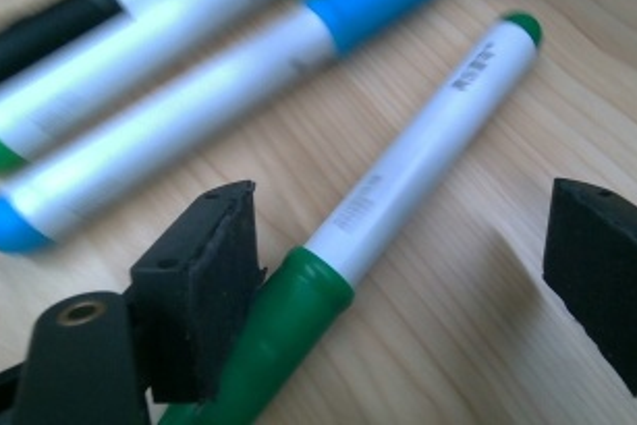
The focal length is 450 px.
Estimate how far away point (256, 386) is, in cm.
8.2
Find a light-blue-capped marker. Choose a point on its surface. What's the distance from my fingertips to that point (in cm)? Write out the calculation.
Where the fingertips would meet: at (398, 202), depth ≈ 11.2 cm
Light-blue-capped marker: at (46, 202), depth ≈ 9.7 cm
Forward = object depth - fingertip depth = 9.7 - 11.2 = -1.5 cm
Right of the fingertips ≈ -7.7 cm
Down from the fingertips ≈ -0.1 cm
Total distance = √(forward² + right² + down²) = √((-1.5)² + (-7.7)² + (-0.1)²) = 7.8 cm
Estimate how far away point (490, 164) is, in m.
0.120
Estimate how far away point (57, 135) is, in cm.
10.5
